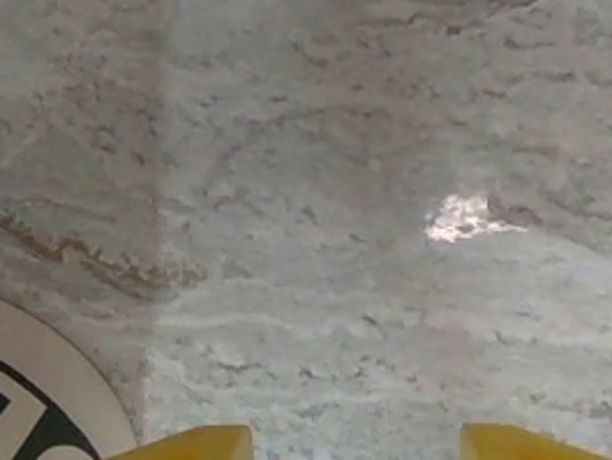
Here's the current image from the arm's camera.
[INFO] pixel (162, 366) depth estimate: 0.143 metres.
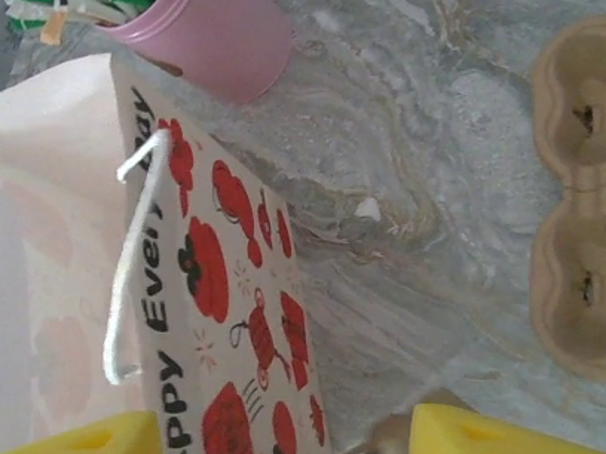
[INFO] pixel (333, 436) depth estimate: 0.443 metres.
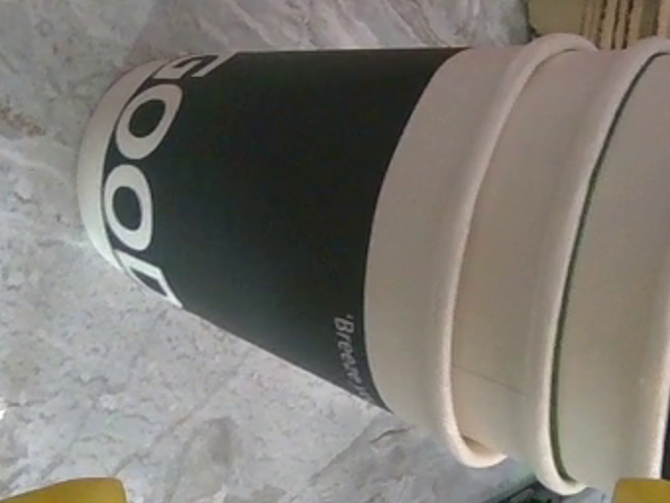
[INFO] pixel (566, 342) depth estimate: 0.115 metres.
